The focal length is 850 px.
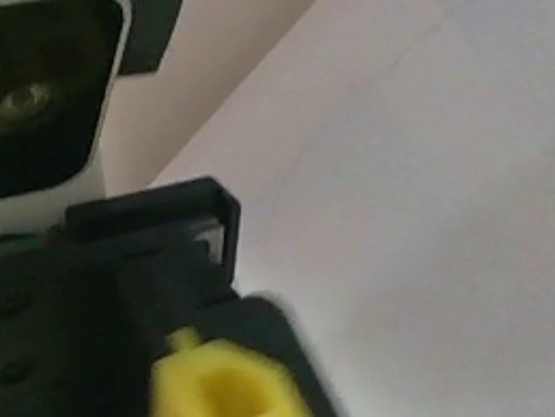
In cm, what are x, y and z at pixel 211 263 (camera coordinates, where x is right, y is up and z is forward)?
(-1.2, -1.0, 15.0)

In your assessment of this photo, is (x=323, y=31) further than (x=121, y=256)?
Yes

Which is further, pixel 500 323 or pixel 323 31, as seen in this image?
pixel 323 31

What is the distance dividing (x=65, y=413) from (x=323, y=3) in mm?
655

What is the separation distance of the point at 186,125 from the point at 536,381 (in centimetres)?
50.0

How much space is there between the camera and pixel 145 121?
2.603 ft

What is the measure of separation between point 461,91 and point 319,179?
0.353 ft

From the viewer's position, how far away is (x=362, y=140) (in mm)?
582

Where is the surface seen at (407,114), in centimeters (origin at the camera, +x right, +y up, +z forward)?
(8.3, 6.0, 56.8)

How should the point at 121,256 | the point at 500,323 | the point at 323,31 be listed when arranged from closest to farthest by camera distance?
the point at 121,256 < the point at 500,323 < the point at 323,31

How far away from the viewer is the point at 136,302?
140mm

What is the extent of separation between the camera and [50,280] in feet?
0.449

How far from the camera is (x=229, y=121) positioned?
0.732 metres

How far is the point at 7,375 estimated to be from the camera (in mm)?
143

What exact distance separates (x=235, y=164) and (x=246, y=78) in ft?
0.400

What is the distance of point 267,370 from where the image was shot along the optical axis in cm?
13.6

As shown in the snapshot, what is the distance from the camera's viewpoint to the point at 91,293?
0.143 meters

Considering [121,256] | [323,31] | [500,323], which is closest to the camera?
[121,256]

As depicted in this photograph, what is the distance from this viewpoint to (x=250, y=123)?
2.302ft

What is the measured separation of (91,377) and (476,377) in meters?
0.277

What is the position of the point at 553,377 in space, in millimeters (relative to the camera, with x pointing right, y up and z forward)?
(115, -72, 371)

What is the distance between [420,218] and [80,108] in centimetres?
38.7
